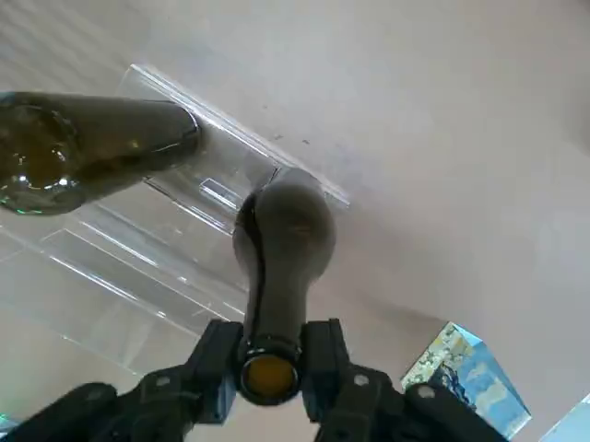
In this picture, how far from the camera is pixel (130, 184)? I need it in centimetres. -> about 27.4 centimetres
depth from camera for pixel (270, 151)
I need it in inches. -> about 17.1 inches
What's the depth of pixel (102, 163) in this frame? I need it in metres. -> about 0.221 metres
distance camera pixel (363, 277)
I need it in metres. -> about 0.478 metres
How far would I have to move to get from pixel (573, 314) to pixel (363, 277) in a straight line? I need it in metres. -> about 0.297 metres
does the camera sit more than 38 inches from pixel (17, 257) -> nope
